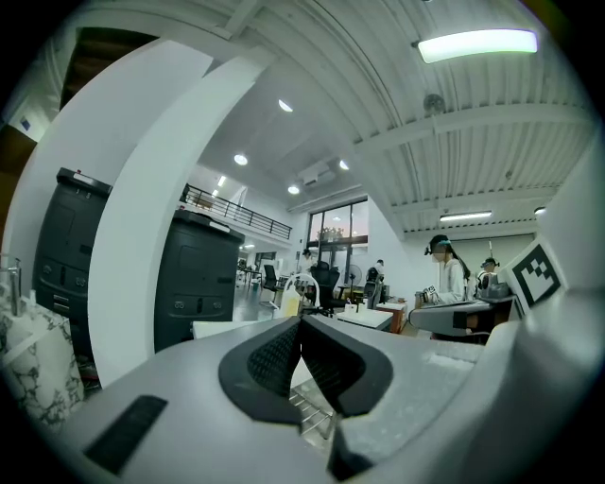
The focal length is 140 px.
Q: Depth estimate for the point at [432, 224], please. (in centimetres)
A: 324.3 cm.
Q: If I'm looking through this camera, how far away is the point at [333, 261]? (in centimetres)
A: 573.2 cm.
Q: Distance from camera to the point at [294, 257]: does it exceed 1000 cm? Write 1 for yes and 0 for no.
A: 0
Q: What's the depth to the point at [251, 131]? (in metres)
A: 3.750 m.
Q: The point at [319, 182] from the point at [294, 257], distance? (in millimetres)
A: 3654 mm.
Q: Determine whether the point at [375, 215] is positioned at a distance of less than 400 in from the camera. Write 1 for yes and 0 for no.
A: 1
